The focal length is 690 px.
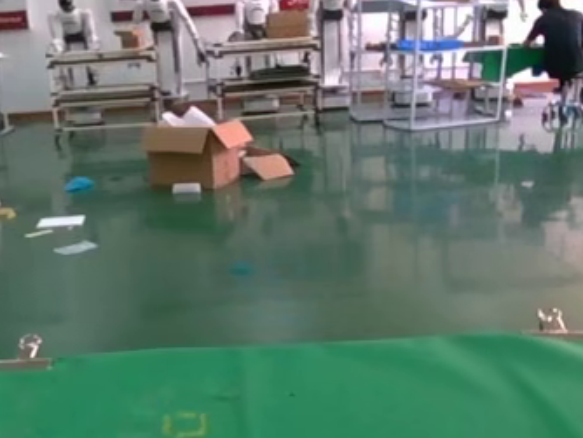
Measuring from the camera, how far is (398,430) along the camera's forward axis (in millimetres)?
610

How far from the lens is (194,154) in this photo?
434.4cm

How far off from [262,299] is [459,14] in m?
4.550

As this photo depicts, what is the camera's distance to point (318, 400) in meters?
0.658

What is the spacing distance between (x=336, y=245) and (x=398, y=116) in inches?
139.32

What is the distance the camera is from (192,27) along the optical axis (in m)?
6.707

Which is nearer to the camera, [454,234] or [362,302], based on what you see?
[362,302]

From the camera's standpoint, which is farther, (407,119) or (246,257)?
(407,119)

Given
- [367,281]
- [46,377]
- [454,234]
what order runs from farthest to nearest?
[454,234], [367,281], [46,377]

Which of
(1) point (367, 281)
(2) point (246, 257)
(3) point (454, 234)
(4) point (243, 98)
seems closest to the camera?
(1) point (367, 281)

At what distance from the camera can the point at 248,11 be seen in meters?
6.576

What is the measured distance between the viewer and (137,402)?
2.149ft

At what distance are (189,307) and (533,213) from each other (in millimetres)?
2266

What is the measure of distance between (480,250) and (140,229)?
1886 millimetres

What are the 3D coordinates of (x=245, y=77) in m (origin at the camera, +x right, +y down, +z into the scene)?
(-0.480, -1.429, 6.957)

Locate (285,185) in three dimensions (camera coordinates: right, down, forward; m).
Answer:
(-0.052, -0.229, 4.802)

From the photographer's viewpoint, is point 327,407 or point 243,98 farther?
point 243,98

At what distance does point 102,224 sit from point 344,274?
5.296 ft

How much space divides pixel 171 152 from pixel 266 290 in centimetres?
160.5

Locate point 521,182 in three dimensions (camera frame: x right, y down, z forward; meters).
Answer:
(1.537, -0.245, 4.818)

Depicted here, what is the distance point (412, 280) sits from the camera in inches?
127.95

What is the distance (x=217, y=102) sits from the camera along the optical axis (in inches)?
258.57

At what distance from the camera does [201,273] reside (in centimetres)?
334.7
